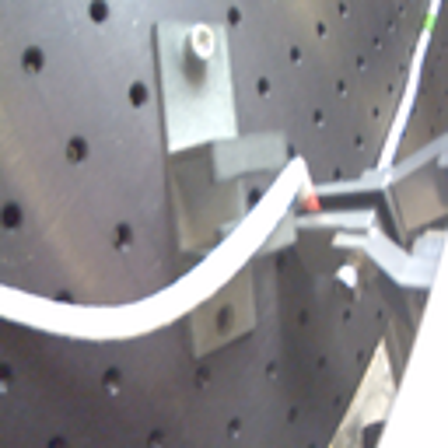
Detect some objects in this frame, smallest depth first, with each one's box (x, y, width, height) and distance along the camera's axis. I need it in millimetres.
metal bracket: [158, 24, 136, 333]; 100 mm
silver screw: [186, 24, 31, 39]; 124 mm

